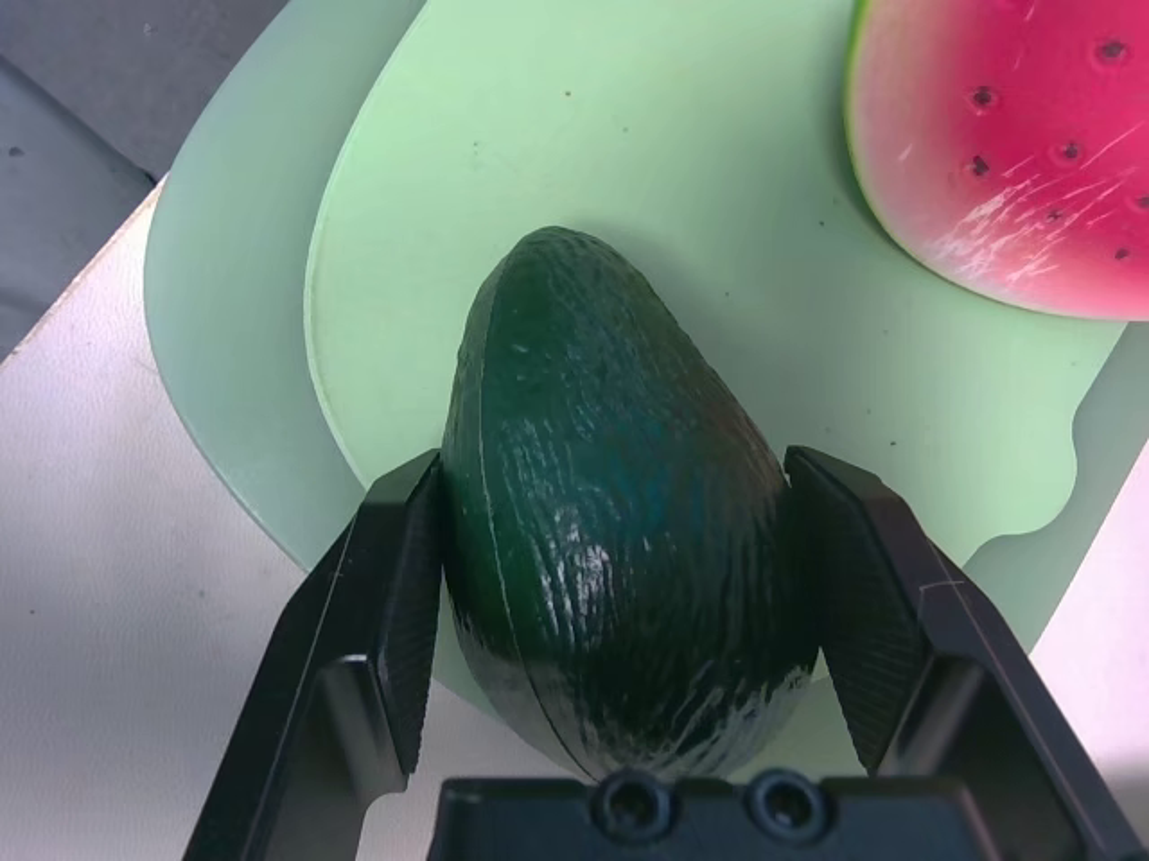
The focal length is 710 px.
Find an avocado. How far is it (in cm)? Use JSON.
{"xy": [611, 521], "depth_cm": 9.7}
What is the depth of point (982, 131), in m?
0.129
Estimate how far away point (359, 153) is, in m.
0.137
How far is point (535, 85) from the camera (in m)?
0.144
